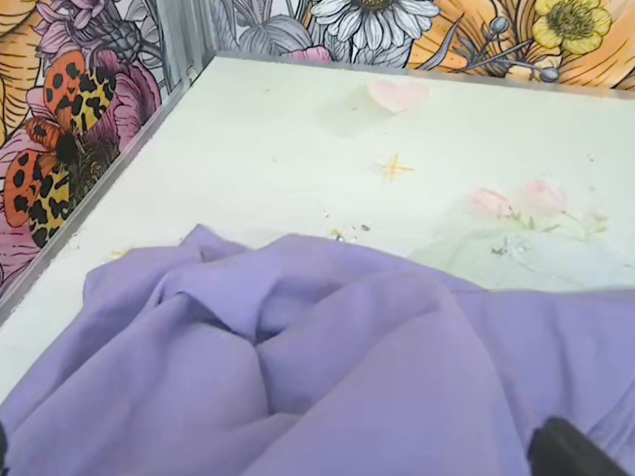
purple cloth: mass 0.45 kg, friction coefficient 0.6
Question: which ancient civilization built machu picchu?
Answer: machu picchu was built by the inca.

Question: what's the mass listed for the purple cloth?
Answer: the purple cloth's mass is listed as 0.45 kg.

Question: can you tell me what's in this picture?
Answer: a crumpled purple cloth lies on a pale surface with faint floral and heart designs, bordered by colorful illustrated flowers and a butterfly-like pattern.

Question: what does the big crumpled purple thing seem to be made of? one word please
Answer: fabric

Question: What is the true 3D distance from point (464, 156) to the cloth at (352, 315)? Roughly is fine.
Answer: Roughly 22 cm.

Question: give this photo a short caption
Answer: a rumpled purple cloth on a pale table with floral artwork around the edges.

